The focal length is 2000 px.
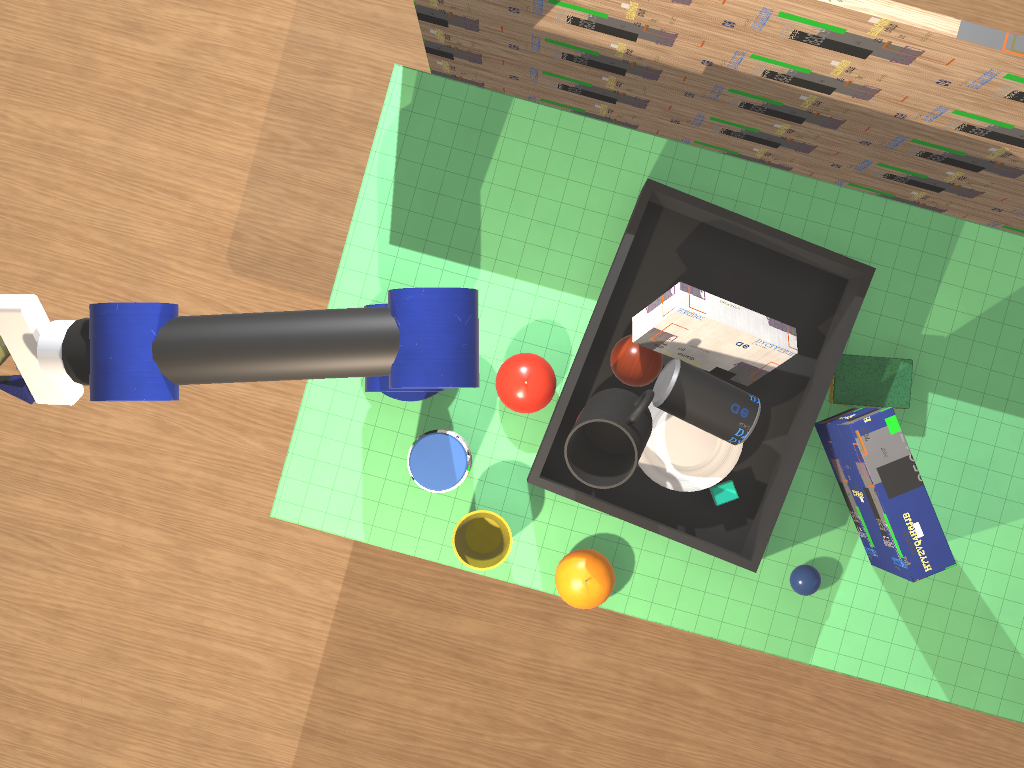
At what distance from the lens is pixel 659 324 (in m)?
2.423

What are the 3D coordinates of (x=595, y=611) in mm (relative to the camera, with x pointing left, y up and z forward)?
(-144, -392, 3455)

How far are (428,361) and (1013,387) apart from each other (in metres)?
0.877

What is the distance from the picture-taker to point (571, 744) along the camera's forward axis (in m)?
3.451

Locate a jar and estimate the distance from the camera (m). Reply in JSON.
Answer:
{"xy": [439, 460], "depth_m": 2.437}

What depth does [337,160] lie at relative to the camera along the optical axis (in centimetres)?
346.7

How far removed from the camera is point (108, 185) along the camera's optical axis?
3467mm

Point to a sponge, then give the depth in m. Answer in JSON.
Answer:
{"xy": [872, 382], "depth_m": 2.527}

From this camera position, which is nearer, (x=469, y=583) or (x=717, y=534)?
(x=717, y=534)

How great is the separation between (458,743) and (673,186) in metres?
1.277

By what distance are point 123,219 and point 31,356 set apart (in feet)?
4.215

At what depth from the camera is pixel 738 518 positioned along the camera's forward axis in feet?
8.395

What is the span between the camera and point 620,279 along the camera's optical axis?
8.411ft

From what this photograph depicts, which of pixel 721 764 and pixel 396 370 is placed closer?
pixel 396 370

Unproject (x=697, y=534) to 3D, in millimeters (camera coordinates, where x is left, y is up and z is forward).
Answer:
(-237, -192, 2559)

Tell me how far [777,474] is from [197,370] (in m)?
0.781

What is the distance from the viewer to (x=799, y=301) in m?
2.563

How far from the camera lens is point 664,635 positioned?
3454 mm

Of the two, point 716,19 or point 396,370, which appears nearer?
point 396,370
